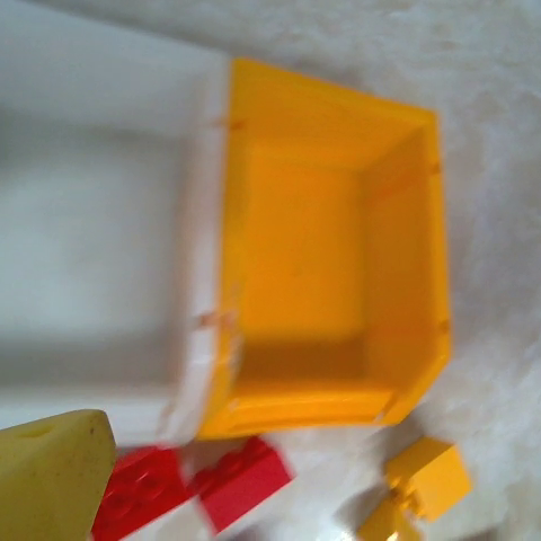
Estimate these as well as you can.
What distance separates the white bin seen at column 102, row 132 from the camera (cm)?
25.0 centimetres.
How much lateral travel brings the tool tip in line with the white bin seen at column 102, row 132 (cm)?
Left 13.2 centimetres.
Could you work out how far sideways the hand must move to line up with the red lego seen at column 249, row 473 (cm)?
Left 4.3 centimetres.
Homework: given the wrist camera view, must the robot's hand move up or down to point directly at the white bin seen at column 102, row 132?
Up.
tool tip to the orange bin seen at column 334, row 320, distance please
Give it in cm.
19.6 centimetres.
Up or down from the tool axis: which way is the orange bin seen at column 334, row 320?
Down.
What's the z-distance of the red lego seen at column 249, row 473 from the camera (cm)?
22.6 centimetres.
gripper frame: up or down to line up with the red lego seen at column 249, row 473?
Down.
